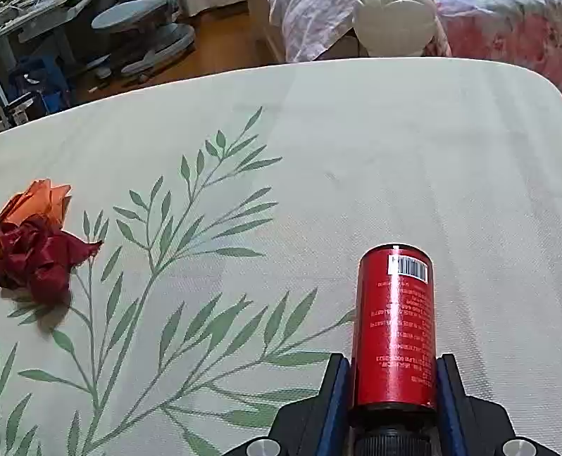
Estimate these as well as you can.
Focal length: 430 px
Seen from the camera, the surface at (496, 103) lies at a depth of 22cm.
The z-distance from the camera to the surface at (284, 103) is 25cm.
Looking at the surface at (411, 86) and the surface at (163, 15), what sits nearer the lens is the surface at (411, 86).
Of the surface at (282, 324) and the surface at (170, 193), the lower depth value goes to the surface at (282, 324).
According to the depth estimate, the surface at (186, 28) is 230cm from the camera.
